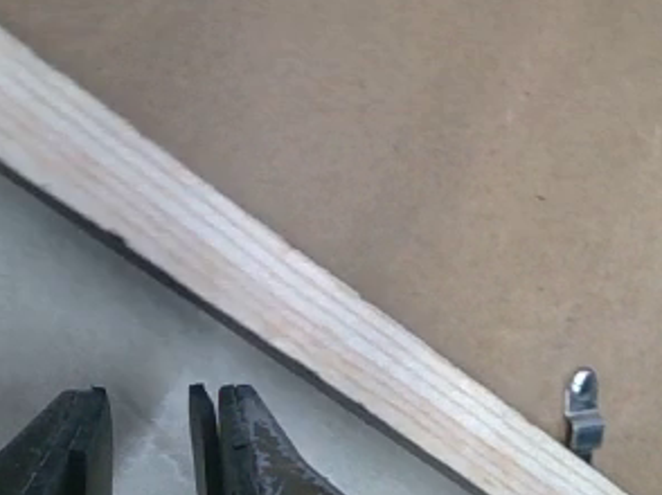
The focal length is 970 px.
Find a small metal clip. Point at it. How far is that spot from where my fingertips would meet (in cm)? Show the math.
Where the fingertips would meet: at (159, 412), depth: about 14.8 cm
Small metal clip: at (584, 385), depth: about 18.9 cm
Forward = object depth - fingertip depth = 18.9 - 14.8 = 4.1 cm
Right of the fingertips: about 8.1 cm
Down from the fingertips: about 0.2 cm
Total distance = sqrt(forward^2 + right^2 + down^2) = sqrt(4.1^2 + 8.1^2 + 0.2^2) = 9.1 cm
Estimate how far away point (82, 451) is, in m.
0.117
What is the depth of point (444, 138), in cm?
16.9
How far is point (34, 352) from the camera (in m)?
0.150
